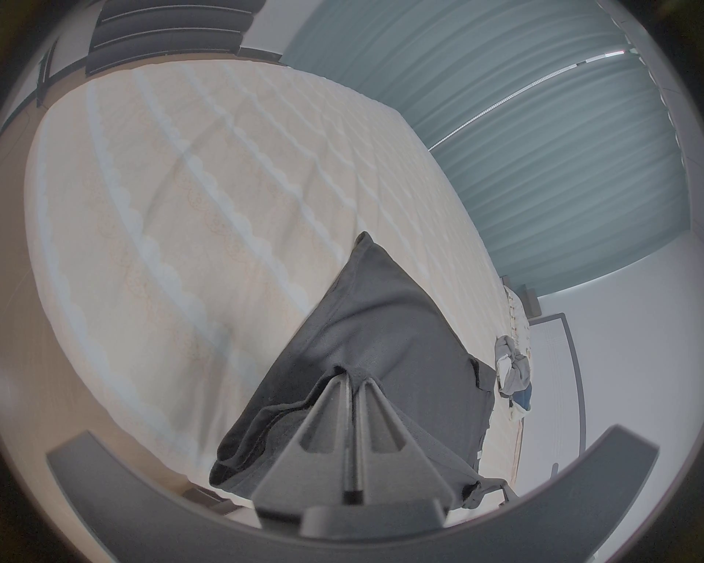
Which would the camera see as farther away: pixel (486,255) or pixel (338,166)? Return JSON. -> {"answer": "pixel (486,255)"}
Given pixel (240,176) and pixel (395,155), return the one closer to the camera. Return JSON. -> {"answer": "pixel (240,176)"}
Work out how far pixel (422,266) is from pixel (318,257). Answer in cm. Return JSON. -> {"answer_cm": 23.1}
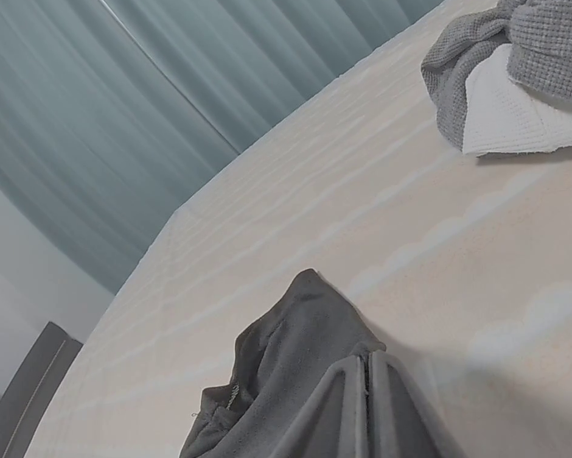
Which would the camera see as farther away: pixel (294,80) or pixel (332,136)? Return JSON. -> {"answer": "pixel (294,80)"}
Given pixel (82,116) and pixel (232,62), return the one closer to the camera. Return JSON. -> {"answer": "pixel (232,62)"}
Work out how far pixel (332,136) is from pixel (238,318). Answer in cm. Return JSON. -> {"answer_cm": 32.8}
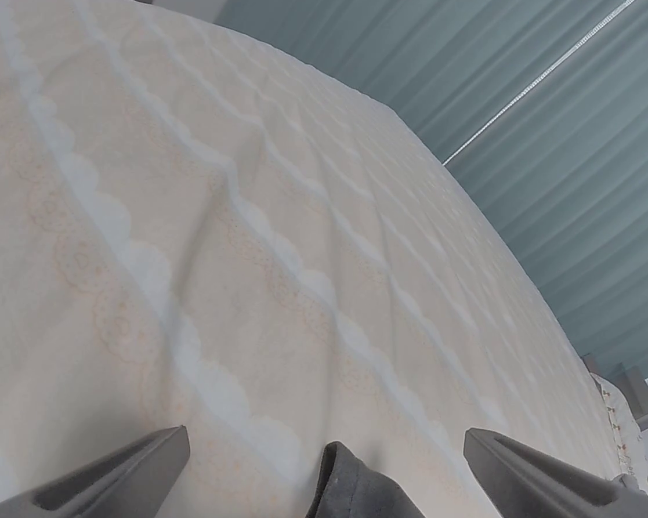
Which would the camera see as farther away: pixel (451,117) or pixel (192,461)? Return JSON. -> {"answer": "pixel (451,117)"}
Given pixel (304,452) and pixel (410,133), return the one closer to the camera. Return JSON. -> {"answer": "pixel (304,452)"}
Work out how far pixel (417,249) is from pixel (304,452). Answer in cm. Return JSON. -> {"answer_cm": 24.1}
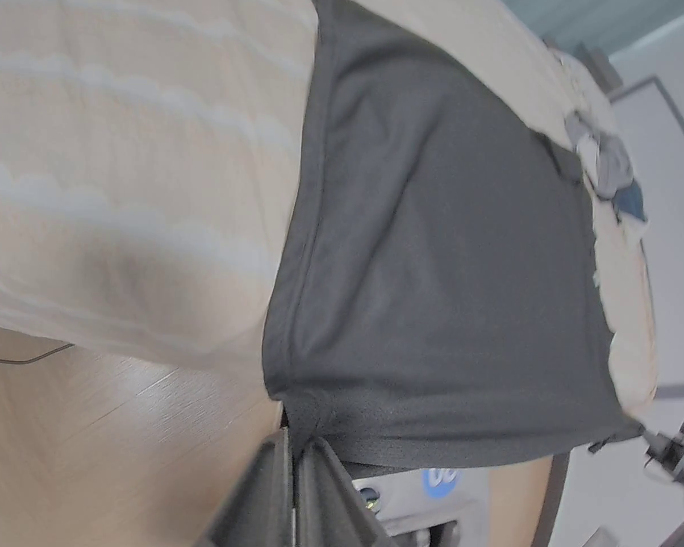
Which would the camera see as farther away: pixel (441,229) or pixel (83,351)? Return JSON. -> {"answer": "pixel (83,351)"}
Given pixel (453,189) and pixel (73,142), return the one closer to the camera. Return JSON. -> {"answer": "pixel (73,142)"}
Work out how far pixel (401,491) is from pixel (441,229). Answer in cm. Return JSON. -> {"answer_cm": 35.7}
